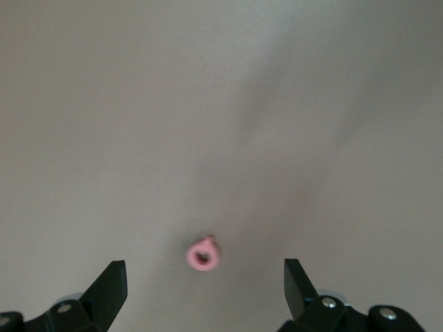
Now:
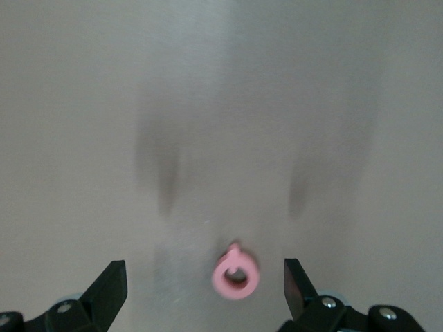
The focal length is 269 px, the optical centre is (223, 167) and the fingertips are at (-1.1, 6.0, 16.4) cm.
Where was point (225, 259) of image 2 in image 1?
[200, 244]
